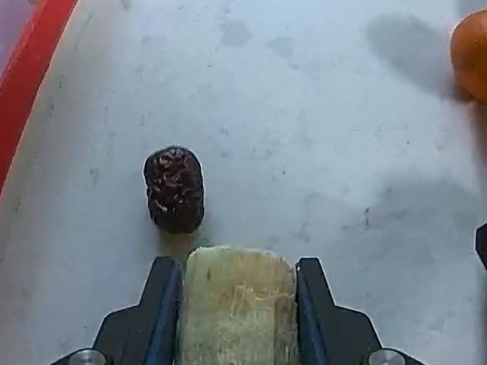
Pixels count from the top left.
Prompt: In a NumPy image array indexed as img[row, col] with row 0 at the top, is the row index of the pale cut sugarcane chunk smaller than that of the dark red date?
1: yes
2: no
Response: 2

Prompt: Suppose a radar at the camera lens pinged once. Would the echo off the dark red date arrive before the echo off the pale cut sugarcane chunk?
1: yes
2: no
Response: 2

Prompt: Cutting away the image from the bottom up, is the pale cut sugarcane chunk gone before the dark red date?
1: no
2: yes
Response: 2

